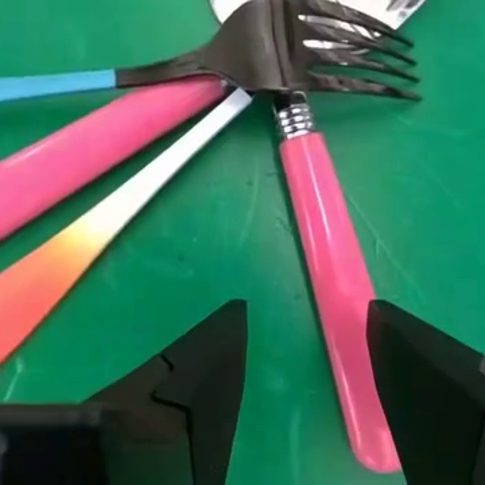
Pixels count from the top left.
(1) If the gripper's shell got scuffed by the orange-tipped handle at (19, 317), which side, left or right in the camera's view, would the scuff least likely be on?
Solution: right
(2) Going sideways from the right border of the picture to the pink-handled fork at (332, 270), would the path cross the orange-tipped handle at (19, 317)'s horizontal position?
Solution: no
